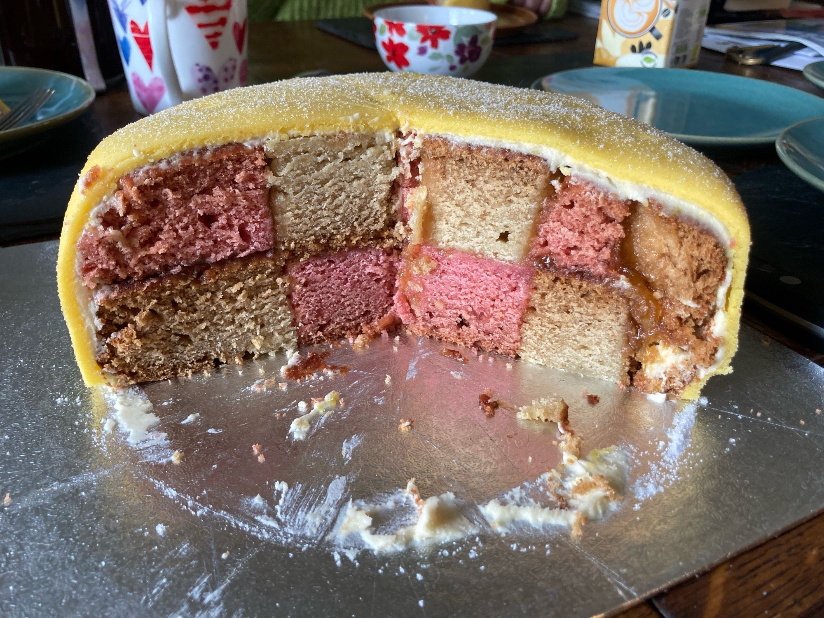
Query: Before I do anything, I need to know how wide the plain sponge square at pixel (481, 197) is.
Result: Maybe 3.7 cm.
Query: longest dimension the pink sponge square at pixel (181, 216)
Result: I'd say 5.8 cm.
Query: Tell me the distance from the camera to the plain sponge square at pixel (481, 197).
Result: Estimated at 26.8 cm.
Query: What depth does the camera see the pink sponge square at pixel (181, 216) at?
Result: 25.8 cm, roughly.
